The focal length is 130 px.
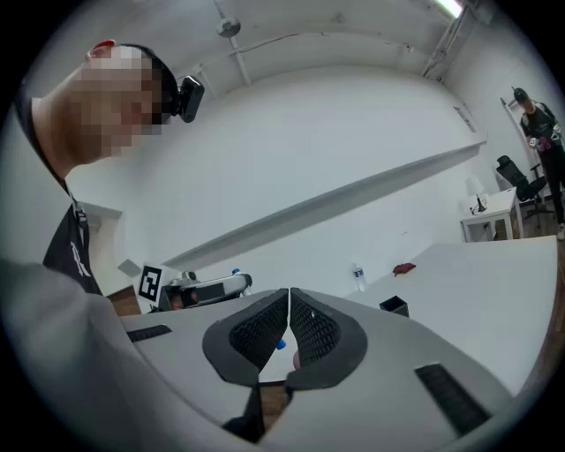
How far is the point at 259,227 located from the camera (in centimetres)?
91.8

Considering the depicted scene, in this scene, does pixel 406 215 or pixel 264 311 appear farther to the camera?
pixel 406 215

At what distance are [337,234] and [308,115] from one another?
0.915 metres

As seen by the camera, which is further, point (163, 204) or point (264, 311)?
point (163, 204)

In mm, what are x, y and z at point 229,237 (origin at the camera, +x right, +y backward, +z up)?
(-388, -913, -102)

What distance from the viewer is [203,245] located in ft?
2.743

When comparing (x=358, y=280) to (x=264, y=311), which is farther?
(x=358, y=280)

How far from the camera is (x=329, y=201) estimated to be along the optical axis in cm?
90.0

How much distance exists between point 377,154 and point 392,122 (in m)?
0.479

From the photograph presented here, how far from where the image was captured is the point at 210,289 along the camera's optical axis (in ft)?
0.555

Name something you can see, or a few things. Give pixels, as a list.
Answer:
- pen holder [394, 305]

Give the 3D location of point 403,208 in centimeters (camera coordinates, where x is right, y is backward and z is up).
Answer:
(93.1, -84.3, 11.7)

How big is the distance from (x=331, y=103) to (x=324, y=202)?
2.815ft

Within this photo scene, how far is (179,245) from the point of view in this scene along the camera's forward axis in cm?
79.6

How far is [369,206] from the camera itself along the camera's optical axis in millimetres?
873

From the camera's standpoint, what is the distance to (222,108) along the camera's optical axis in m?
0.915

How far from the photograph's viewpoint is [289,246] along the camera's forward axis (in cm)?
88.9

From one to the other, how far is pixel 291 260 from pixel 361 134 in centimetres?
104.4
